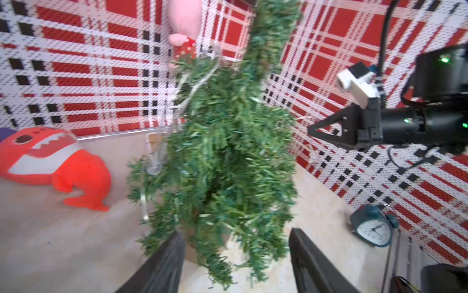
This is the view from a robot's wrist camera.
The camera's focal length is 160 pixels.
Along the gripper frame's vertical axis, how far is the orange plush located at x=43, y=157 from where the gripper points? 2.6 inches down
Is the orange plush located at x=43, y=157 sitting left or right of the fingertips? left
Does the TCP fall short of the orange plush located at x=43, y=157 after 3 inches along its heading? yes
